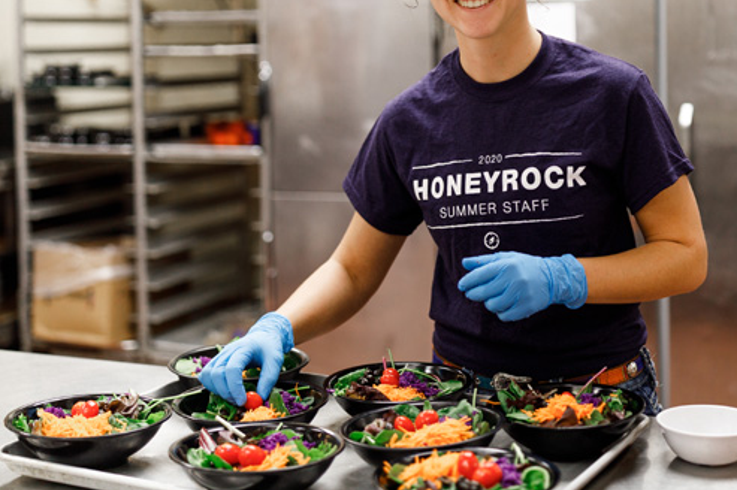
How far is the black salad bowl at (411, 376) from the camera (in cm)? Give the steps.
Edge pixels: (327, 393), (471, 374)
True size: about 23.6 cm
Size in pixels = sqrt((471 - 327)^2 + (393 - 374)^2) = 145 px
Focal length: about 1060 px
Depth = focal length * true size / size in pixels = 1060 * 23.6 / 145 = 172.5 cm
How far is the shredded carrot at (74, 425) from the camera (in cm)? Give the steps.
Edge pixels: (34, 427), (116, 431)
True size: about 11.9 cm
Size in pixels = sqrt((116 - 34)^2 + (431 - 427)^2) = 82 px
Depth = focal length * true size / size in pixels = 1060 * 11.9 / 82 = 153.8 cm
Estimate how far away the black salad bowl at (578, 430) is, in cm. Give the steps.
Edge pixels: (499, 411), (645, 419)
True size: about 20.4 cm
Size in pixels = sqrt((645 - 499)^2 + (419 - 411)^2) = 146 px
Depth = focal length * true size / size in pixels = 1060 * 20.4 / 146 = 148.1 cm
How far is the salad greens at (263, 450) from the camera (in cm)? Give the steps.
Edge pixels: (186, 452), (339, 447)
True size: about 20.9 cm
Size in pixels = sqrt((339 - 186)^2 + (452 - 447)^2) = 153 px
Depth = focal length * true size / size in pixels = 1060 * 20.9 / 153 = 144.8 cm
